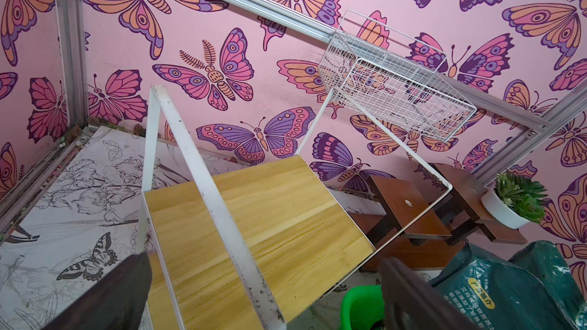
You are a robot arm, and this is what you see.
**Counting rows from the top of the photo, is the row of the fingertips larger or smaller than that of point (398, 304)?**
smaller

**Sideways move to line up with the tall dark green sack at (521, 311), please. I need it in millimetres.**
right: 270 mm

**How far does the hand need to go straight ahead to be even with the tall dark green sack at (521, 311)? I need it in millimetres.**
85 mm

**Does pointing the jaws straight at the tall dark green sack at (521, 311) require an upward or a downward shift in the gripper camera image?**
down

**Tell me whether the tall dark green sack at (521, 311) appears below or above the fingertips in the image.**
below

